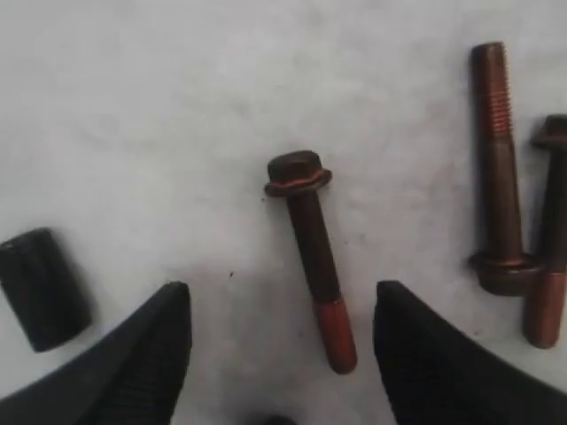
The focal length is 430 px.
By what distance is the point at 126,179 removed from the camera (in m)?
0.133

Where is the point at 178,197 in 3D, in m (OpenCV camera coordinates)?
(-0.033, 0.001, 0.134)

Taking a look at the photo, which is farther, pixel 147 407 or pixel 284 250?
pixel 284 250

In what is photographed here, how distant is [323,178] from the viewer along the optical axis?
0.121m

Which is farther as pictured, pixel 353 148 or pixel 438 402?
pixel 353 148

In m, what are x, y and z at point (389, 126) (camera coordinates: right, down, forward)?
(0.031, -0.020, 0.131)

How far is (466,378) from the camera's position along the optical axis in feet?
0.241

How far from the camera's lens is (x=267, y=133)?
0.131m

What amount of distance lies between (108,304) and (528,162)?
13.8 centimetres

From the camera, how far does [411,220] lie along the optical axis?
0.449 feet

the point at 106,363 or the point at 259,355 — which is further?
the point at 259,355

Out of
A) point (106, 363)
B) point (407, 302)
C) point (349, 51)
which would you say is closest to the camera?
point (106, 363)

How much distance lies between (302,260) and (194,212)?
3.6 centimetres

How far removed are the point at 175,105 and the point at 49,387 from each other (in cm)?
8.2

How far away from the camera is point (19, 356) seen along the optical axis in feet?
0.472

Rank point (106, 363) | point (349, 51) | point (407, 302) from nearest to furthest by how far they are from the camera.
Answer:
point (106, 363), point (407, 302), point (349, 51)

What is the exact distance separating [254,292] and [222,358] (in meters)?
0.025

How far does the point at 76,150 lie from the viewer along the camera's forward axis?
0.131 m

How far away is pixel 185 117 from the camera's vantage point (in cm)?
13.0

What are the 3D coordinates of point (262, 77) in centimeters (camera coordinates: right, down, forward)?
(-0.6, -3.4, 12.8)

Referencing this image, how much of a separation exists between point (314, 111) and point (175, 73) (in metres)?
0.042

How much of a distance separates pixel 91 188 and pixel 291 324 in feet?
0.249

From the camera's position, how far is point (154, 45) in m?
0.126
